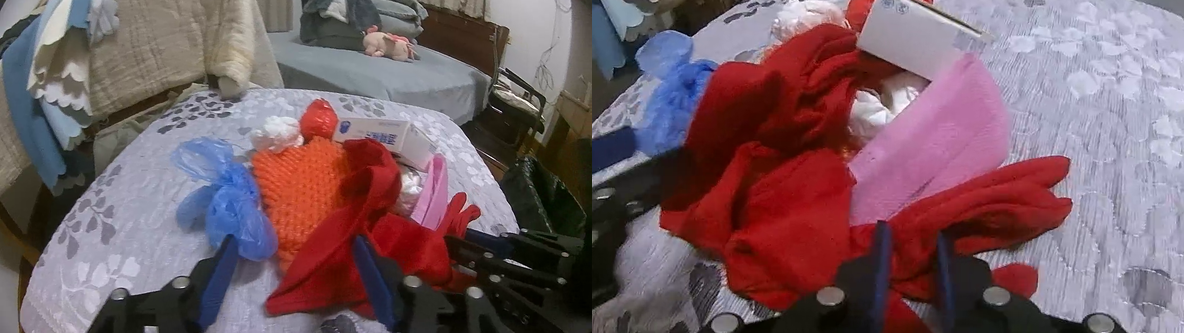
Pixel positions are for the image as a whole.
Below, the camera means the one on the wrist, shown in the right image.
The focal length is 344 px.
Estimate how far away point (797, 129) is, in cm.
14.1
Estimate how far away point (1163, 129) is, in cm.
16.3
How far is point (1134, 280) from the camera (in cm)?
11.3
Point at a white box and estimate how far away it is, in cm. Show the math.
Pixel: (911, 34)
Endpoints: (904, 69), (935, 7)
Apparent size = √((935 - 904)² + (69 - 7)²) = 69 px
True size ≈ 3.1 cm
Distance from the camera = focal length · true size / apparent size = 344 · 3.1 / 69 = 15.5 cm
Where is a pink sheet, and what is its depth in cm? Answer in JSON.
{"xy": [938, 129], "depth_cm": 13.5}
